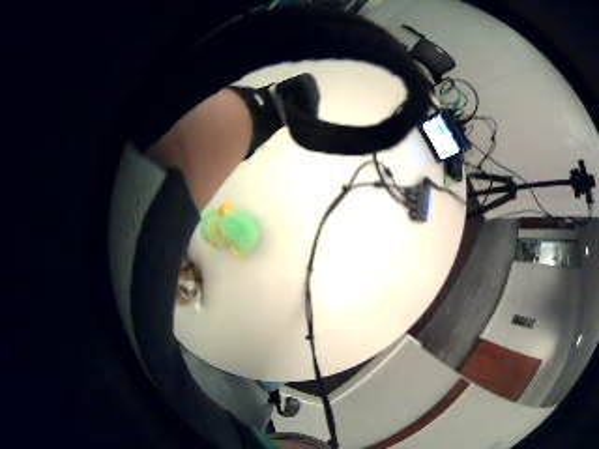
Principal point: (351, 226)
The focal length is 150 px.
- Would the surface at 392,161 be more than 20cm from the camera in this shot? Yes or no?
- Yes
- What's the camera's distance to the surface at 231,289? [centimeters] No need to be exact. Tell me briefly.
- About 20cm from the camera.
- Along the viewing direction, how far away is the surface at 450,244? [centimeters] No need to be exact. Tell me briefly.
- Its depth is about 42cm.
- Compared with the surface at 423,298, is the surface at 326,341 closer to the camera? Yes or no?
- Yes
- Checking: how far is the surface at 334,274 from my camera right now? [centimeters] No need to be exact. Tell me briefly.
- 28cm from the camera.
- Estimate the distance from the camera to the surface at 369,182. [centimeters] No need to be exact. Tell me briefly.
- Roughly 32cm.
